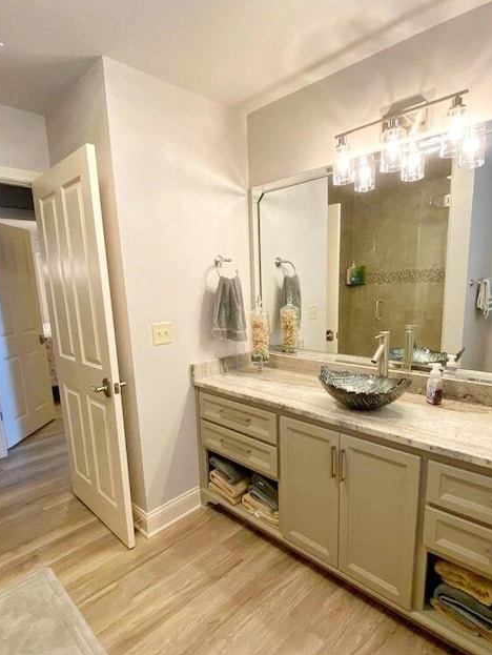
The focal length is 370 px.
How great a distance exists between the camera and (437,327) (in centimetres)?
184

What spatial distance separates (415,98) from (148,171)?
4.30 feet

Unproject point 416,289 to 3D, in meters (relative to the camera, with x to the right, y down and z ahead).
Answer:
(0.86, -0.18, 1.91)

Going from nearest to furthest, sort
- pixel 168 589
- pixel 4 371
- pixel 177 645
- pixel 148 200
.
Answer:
pixel 177 645
pixel 168 589
pixel 148 200
pixel 4 371

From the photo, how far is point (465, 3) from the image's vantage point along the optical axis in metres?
1.58

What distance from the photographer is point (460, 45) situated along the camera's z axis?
5.40 ft

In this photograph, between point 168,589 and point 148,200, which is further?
point 148,200

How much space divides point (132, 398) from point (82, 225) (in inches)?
36.2

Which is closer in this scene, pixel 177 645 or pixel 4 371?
pixel 177 645

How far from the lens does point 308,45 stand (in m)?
1.81

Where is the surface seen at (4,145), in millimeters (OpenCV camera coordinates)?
(-1369, -1017, 2209)

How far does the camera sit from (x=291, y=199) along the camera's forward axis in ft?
7.92

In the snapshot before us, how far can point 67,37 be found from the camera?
1675 mm

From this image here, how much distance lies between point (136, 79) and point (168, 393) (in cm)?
162

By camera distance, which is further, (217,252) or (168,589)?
(217,252)

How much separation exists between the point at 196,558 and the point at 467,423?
149cm

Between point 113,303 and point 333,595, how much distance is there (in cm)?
181

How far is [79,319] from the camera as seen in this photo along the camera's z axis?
2066mm

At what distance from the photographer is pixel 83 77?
198 centimetres

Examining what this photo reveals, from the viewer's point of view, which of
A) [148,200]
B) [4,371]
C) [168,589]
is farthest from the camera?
[4,371]

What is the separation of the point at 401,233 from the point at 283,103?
1040 mm

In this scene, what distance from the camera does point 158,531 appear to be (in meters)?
2.11

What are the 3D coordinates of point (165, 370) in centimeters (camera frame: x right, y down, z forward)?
(-46, 26, 212)
